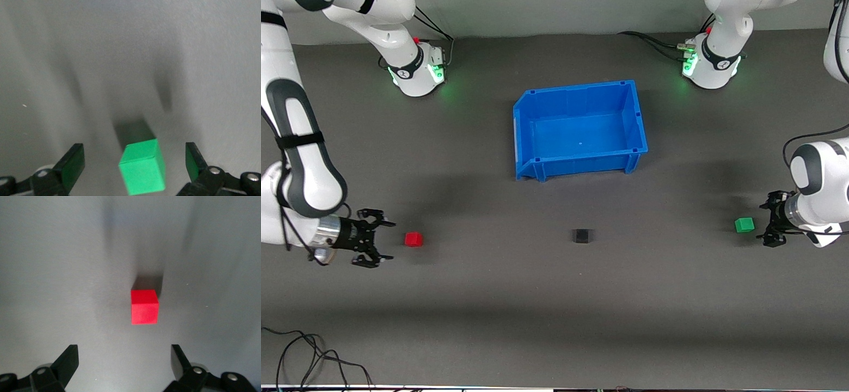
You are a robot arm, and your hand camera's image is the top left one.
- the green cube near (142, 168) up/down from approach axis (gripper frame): 0.4 in down.
